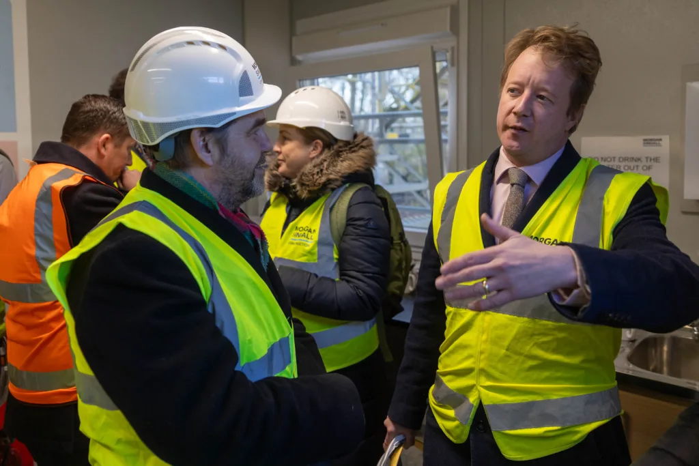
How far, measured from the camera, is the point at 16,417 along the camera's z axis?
1.83m

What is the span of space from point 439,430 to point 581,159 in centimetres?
74

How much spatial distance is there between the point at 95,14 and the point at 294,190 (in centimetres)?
164

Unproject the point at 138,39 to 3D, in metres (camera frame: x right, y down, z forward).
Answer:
(-1.15, -1.05, 3.04)

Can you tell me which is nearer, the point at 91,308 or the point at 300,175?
the point at 91,308

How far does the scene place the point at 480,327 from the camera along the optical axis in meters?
1.27

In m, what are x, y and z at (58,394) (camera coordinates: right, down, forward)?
(-0.94, 0.52, 1.79)

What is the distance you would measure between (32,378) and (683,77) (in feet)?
8.46

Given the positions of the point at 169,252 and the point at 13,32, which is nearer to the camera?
the point at 169,252

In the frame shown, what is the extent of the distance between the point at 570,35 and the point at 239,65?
2.60ft

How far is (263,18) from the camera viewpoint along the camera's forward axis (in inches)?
137

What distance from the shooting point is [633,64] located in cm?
228

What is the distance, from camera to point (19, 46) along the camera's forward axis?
257cm

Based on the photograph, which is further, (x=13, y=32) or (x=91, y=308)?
(x=13, y=32)

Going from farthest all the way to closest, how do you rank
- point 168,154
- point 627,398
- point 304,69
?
point 304,69
point 627,398
point 168,154

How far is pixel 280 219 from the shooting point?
2115 mm

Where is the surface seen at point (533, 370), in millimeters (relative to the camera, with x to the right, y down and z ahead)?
(399, 298, 1211)

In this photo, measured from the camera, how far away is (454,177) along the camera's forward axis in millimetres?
1492

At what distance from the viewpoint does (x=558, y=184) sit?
1.26m

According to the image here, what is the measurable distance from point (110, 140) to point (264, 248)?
113 cm

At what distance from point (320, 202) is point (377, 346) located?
60 centimetres

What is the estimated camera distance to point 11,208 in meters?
1.81

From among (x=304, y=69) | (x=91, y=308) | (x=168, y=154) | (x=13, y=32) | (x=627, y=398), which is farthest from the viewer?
(x=304, y=69)
